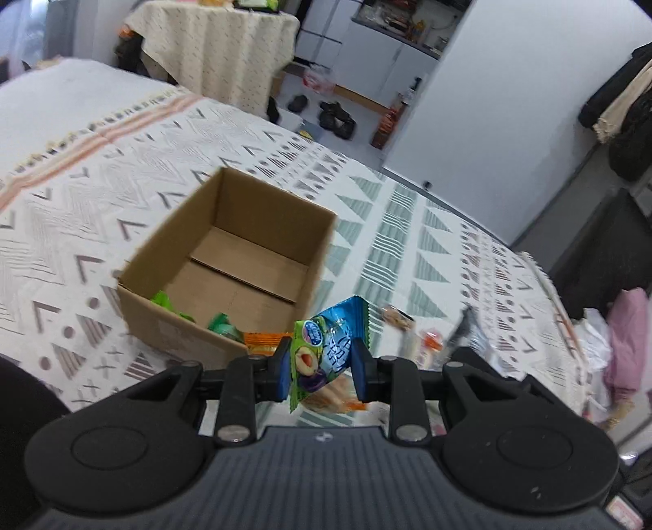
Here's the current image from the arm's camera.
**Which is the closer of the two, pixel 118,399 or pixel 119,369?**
Pixel 118,399.

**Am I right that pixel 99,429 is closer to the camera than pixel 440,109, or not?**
Yep.

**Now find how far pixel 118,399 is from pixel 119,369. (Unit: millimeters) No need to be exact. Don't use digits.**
Two hundred thirty-four millimetres.

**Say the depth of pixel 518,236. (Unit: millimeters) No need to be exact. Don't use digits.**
One thousand five hundred eleven millimetres.

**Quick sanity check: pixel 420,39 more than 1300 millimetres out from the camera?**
Yep.

